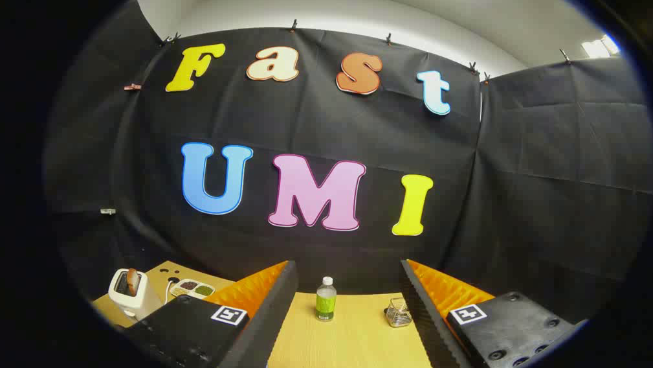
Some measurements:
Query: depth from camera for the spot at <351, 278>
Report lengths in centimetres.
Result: About 84 cm.
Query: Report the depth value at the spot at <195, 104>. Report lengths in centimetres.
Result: About 81 cm.
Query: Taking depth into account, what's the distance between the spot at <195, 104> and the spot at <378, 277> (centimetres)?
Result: About 125 cm.
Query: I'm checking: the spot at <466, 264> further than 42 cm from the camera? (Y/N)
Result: Y.
